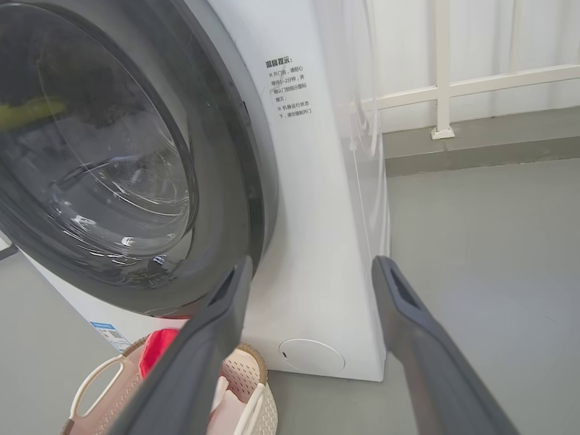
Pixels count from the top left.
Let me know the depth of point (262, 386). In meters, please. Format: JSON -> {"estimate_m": 0.375}
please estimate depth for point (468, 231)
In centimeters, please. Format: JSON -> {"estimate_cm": 67.1}
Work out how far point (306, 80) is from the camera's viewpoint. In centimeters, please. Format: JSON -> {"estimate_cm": 22.5}
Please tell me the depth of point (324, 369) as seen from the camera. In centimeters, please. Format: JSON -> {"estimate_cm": 45.5}
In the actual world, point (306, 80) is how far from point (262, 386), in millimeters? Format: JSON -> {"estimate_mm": 349}
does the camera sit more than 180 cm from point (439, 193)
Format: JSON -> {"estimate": false}
